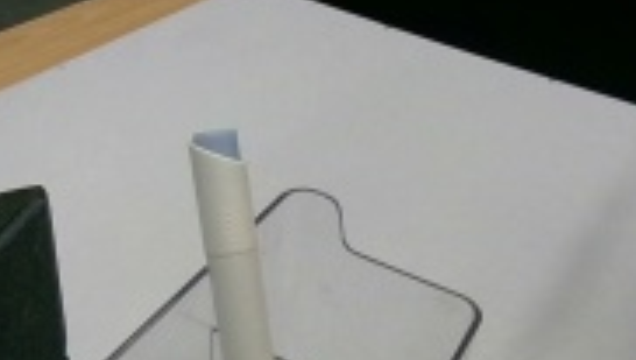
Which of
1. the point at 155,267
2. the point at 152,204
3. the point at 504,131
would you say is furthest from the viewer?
the point at 504,131

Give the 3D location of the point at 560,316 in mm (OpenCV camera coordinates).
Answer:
(106, 60, 329)

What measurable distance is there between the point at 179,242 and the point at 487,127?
207 millimetres

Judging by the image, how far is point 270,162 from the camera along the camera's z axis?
40.9cm

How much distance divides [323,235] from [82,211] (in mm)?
186

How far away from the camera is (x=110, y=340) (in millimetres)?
295

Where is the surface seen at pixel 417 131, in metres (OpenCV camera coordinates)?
(0.058, -0.028, 0.450)

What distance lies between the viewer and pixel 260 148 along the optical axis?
1.376ft

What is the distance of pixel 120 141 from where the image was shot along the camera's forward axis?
413 millimetres

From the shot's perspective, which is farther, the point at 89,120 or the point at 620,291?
the point at 89,120

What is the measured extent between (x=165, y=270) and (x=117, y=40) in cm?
23.5

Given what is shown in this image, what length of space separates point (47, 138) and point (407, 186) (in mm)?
194

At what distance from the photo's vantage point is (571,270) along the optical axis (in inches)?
14.00

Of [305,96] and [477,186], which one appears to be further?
[305,96]

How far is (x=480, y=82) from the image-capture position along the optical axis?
19.95 inches

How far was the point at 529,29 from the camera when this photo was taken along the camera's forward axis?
0.85 metres

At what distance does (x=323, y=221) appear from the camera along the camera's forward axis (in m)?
0.21

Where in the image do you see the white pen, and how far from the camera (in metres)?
[246, 316], 0.184 metres
